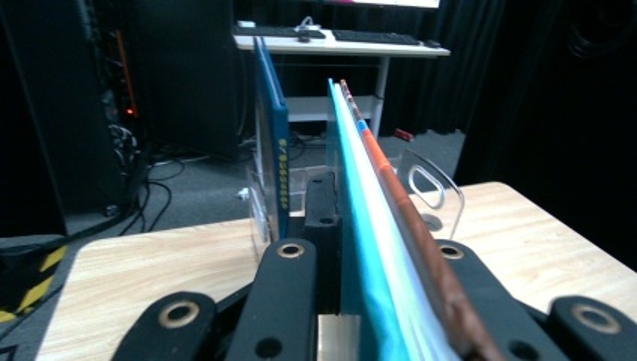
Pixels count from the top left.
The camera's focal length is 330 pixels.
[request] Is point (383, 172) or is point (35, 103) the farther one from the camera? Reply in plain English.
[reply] point (35, 103)
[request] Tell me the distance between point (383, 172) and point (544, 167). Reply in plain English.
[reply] My estimate is 167.2cm.
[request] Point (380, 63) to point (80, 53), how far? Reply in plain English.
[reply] Approximately 146.7cm.
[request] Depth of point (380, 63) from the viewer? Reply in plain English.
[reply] 193.5cm.
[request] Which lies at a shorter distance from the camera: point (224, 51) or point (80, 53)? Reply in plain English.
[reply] point (80, 53)
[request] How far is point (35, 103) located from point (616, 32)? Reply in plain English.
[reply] I'd say 210.2cm.
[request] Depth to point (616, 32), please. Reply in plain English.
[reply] Depth: 116.1cm.
